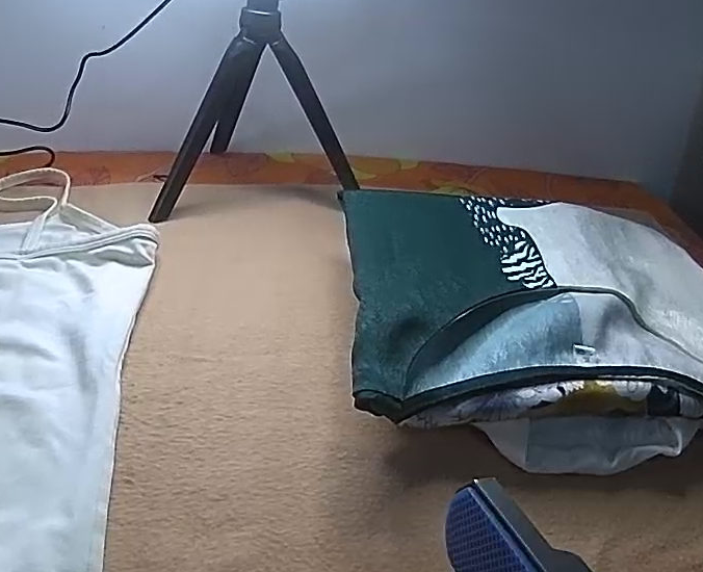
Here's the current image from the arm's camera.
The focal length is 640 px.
I'd like the distance from the camera to pixel 485,460. Say it as you would aloud. Thirteen inches.
I'd like the distance from the camera to pixel 499,523. Say it as you would aloud. Four inches.
I'd like the distance from the camera to pixel 134,164. Say it as you would aloud. Twenty-three inches.
I'd like the distance from the camera to pixel 620,98. Say it as you would aloud. Twenty-seven inches.
